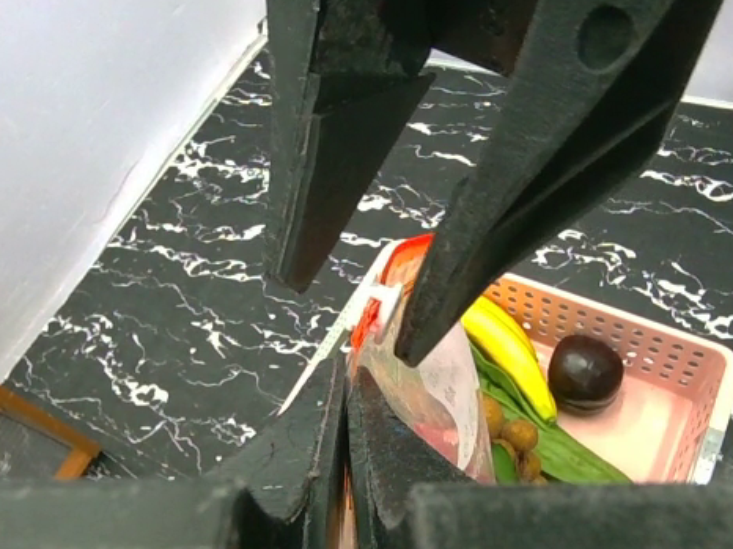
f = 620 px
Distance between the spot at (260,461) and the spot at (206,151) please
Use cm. 77.5 centimetres
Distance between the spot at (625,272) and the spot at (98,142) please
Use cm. 60.7 centimetres
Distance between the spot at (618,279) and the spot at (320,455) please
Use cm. 56.1 centimetres
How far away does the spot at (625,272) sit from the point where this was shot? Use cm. 59.4 centimetres
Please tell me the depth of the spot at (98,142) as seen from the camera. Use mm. 736 millimetres
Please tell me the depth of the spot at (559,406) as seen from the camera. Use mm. 522 millimetres
